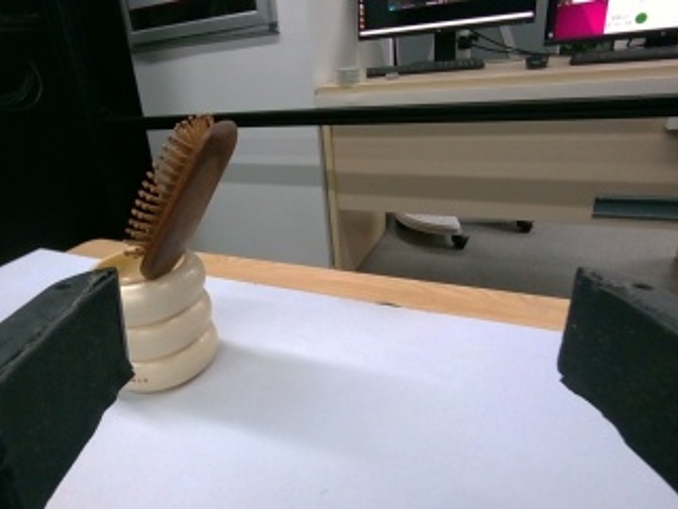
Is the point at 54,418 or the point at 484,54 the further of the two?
the point at 484,54

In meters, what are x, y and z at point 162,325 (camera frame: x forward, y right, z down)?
(0.348, -0.138, 0.055)

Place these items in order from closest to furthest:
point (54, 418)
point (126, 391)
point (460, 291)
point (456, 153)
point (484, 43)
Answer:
point (54, 418)
point (126, 391)
point (460, 291)
point (456, 153)
point (484, 43)

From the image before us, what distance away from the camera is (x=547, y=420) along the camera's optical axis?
326 millimetres

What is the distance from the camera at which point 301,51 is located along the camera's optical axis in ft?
4.674

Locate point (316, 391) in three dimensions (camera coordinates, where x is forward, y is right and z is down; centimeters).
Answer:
(36.4, -1.8, 10.8)

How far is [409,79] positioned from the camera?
1401 mm

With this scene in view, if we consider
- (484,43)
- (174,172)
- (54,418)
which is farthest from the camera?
(484,43)

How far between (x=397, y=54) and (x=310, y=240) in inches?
42.63

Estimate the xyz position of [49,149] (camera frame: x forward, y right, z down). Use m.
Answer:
(1.466, -0.974, -0.354)

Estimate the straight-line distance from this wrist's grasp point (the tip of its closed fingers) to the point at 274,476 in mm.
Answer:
230

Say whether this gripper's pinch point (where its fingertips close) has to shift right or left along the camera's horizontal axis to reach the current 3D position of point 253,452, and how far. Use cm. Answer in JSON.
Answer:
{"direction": "left", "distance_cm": 5.8}

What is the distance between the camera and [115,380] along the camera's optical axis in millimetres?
86

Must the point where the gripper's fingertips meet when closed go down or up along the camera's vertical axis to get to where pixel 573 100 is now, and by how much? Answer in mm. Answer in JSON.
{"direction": "up", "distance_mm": 320}

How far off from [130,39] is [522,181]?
1.413 m

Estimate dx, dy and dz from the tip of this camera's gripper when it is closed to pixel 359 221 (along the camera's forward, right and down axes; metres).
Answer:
(1.754, 0.077, -0.138)

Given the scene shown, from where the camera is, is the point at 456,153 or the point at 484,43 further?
the point at 484,43

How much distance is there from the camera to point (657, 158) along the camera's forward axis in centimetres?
123.5

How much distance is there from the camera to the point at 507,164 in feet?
4.530

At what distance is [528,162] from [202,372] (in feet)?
4.013

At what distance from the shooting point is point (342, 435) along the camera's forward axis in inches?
12.65

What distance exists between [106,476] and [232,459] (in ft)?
0.278

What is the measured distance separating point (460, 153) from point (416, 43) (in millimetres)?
1018

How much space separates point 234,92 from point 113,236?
2.220 ft

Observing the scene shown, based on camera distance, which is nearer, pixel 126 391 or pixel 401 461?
pixel 401 461

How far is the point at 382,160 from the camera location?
1.511 m

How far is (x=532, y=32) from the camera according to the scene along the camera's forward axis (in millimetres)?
1901
